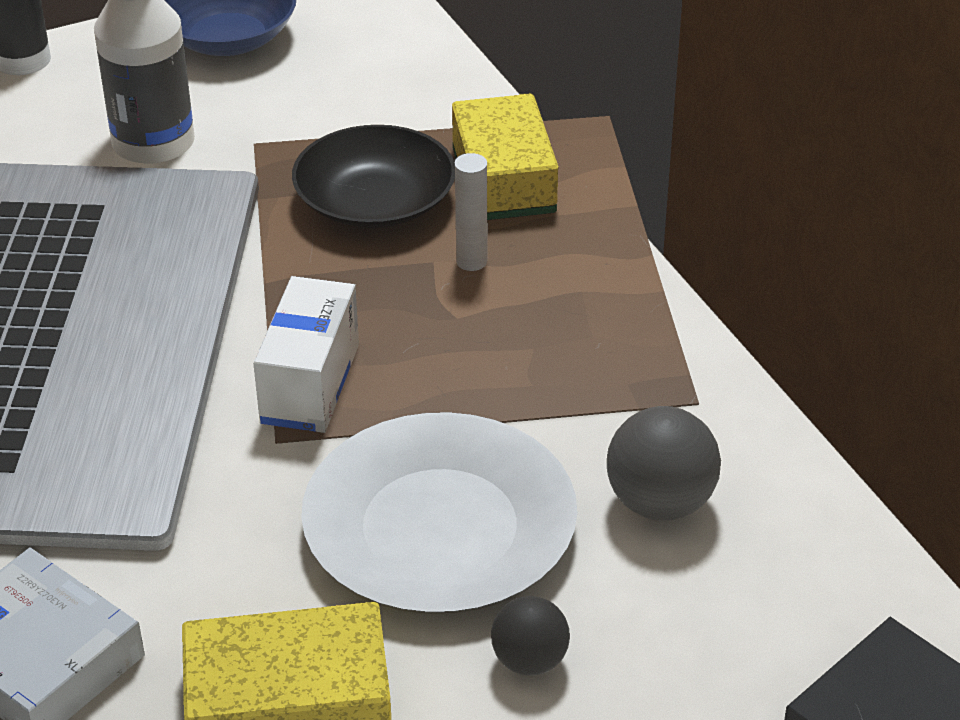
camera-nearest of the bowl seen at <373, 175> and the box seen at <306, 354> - The box
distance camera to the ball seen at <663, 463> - 1.11 m
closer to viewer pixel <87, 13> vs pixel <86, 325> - Pixel <86, 325>
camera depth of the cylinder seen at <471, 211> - 1.29 m
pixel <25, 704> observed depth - 1.01 m
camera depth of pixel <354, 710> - 1.01 m
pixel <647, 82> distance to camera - 2.65 m
